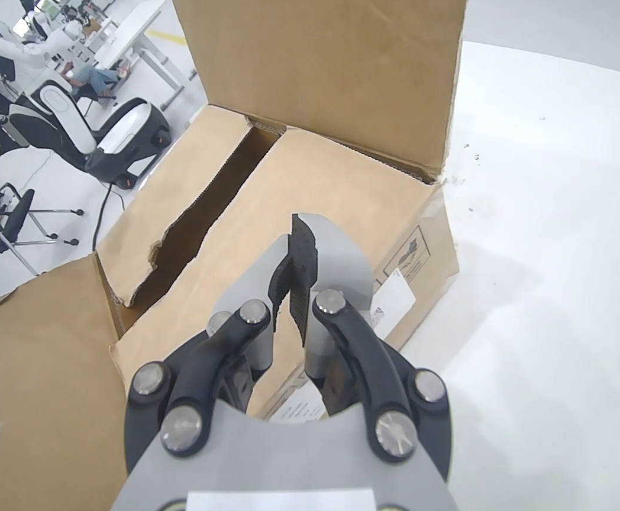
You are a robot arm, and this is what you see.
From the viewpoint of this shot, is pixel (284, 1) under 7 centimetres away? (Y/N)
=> N
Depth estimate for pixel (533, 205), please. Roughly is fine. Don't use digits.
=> twenty-seven centimetres
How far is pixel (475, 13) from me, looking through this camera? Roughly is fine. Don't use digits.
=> one hundred eighteen centimetres
